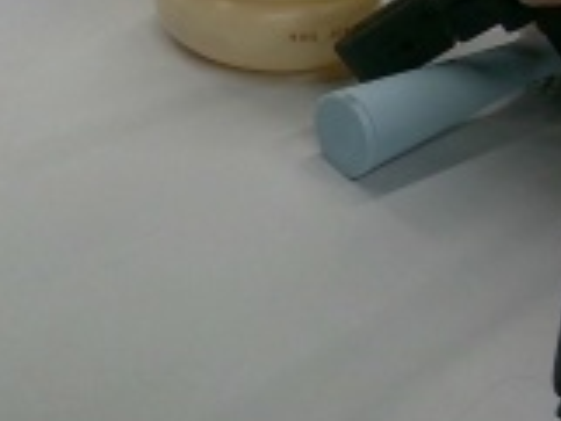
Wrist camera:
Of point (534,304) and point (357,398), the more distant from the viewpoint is point (534,304).
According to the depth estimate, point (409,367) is 21.4 cm from the camera.
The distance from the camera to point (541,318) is 23.6 cm.
